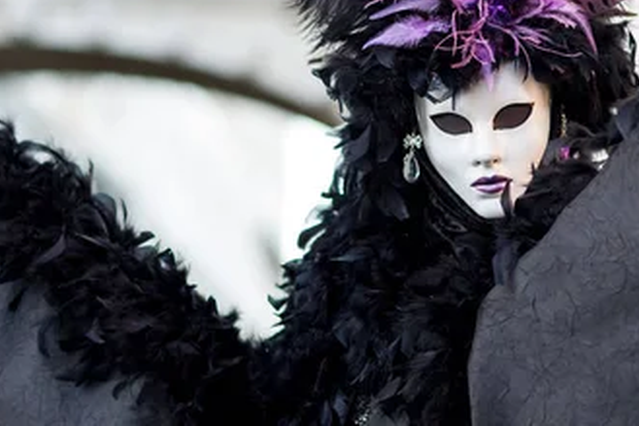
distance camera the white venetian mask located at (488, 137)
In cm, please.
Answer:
371.4
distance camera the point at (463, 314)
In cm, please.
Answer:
348.8
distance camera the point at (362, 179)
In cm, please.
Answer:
374.2
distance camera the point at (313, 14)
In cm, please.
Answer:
384.0
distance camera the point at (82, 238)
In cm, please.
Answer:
370.0
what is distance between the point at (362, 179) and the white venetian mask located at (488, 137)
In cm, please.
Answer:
17.7
